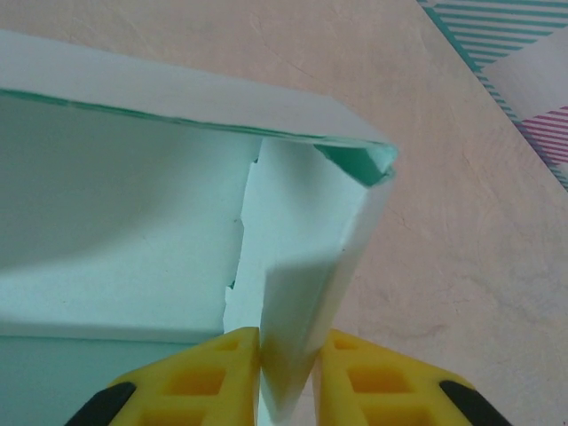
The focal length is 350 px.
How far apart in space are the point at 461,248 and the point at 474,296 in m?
0.046

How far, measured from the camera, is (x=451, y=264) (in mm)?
300

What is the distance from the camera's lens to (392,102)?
285 millimetres

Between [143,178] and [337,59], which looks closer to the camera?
[143,178]

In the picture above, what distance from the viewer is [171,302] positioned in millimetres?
169

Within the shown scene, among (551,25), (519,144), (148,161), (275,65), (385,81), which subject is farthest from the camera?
(519,144)

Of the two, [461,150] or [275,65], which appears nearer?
[275,65]

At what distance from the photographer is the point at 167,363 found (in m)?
0.072

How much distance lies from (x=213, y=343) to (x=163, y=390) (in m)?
0.018

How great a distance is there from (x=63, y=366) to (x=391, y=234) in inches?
8.74

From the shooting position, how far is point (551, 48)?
328 mm

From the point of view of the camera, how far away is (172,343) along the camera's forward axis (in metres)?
0.180

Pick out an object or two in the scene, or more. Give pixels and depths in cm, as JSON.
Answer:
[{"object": "paper box", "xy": [302, 267], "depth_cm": 8.7}]

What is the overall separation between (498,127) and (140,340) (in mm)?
387

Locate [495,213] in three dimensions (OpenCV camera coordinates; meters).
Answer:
(0.214, -0.001, 0.342)

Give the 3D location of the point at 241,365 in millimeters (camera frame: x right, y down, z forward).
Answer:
(-8, 31, 70)

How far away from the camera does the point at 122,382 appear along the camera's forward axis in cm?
6.5

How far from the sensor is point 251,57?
0.223m
